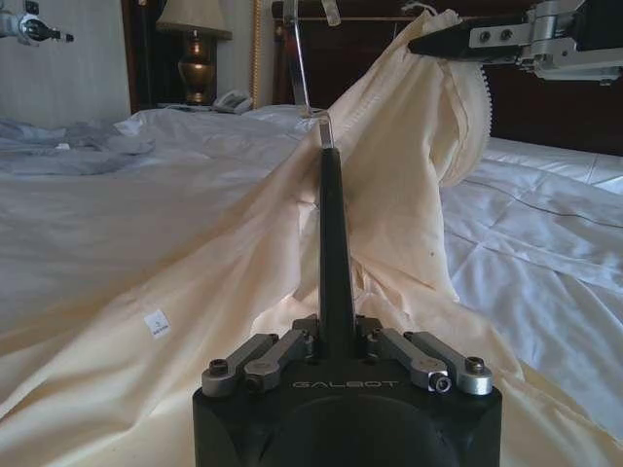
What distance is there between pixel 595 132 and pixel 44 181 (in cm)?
168.1

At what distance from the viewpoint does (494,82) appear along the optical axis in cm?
150.3

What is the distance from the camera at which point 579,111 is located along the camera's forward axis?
4.513 feet

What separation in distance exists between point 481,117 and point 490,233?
1.558ft

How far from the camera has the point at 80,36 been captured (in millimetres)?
2878

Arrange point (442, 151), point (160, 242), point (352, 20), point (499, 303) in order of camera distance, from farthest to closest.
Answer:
point (352, 20) → point (160, 242) → point (499, 303) → point (442, 151)

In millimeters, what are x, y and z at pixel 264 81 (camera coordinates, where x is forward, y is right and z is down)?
(2335, -299, -964)

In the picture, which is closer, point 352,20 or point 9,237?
point 9,237

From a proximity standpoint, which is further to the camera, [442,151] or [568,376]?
[568,376]

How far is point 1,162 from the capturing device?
30.86 inches

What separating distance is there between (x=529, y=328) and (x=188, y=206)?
55.9 centimetres

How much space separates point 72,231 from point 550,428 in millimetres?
609

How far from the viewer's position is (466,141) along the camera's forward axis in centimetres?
24.2

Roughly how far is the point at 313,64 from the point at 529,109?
1078mm

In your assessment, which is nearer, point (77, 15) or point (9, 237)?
point (9, 237)

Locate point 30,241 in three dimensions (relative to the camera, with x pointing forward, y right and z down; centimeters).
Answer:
(50.5, -37.5, 0.4)

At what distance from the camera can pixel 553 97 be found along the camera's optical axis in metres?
1.416

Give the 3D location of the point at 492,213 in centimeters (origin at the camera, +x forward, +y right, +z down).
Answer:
(71.3, 33.3, -4.7)

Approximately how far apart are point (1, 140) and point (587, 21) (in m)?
1.107

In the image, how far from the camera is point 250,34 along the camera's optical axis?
230.0 cm

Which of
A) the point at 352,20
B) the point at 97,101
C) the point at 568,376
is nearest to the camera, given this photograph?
the point at 568,376

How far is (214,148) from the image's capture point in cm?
114.1

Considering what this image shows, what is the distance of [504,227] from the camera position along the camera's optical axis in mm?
677
